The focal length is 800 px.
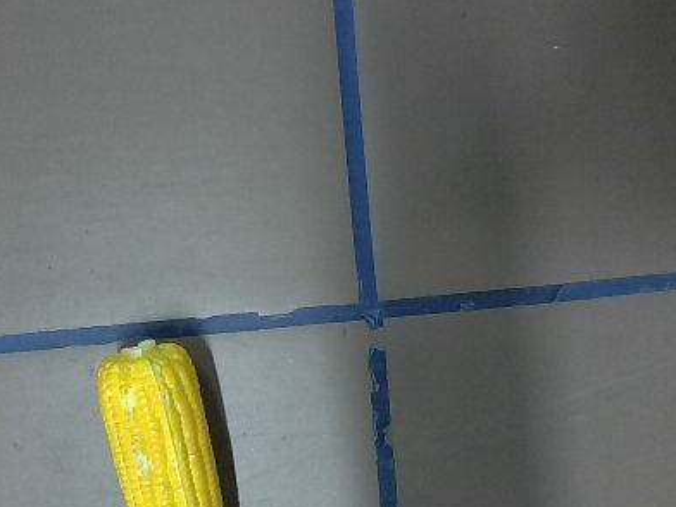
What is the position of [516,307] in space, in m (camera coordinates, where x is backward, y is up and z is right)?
(-0.444, -0.030, 0.099)

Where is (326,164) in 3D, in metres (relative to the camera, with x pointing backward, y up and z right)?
(-0.435, 0.048, -0.006)

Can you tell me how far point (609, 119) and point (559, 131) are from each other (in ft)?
0.089

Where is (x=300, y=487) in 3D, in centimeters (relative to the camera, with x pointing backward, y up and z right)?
(-45.3, -13.4, -2.1)

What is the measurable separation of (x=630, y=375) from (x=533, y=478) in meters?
0.080

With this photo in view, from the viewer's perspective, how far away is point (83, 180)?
43.4 cm

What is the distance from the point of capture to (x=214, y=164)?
1.425 ft

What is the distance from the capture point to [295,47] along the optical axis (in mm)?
429

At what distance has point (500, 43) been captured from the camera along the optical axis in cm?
43.0

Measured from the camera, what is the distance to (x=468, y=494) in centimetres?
45.4

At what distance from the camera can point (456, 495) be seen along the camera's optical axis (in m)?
0.454

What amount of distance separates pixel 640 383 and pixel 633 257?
0.072m

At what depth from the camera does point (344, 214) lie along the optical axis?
43.8cm

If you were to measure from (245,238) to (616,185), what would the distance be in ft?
0.667

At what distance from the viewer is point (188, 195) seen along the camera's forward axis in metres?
0.436

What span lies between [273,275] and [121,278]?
8.4 centimetres

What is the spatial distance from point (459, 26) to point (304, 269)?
15.3 centimetres

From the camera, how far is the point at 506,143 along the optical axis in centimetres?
43.5
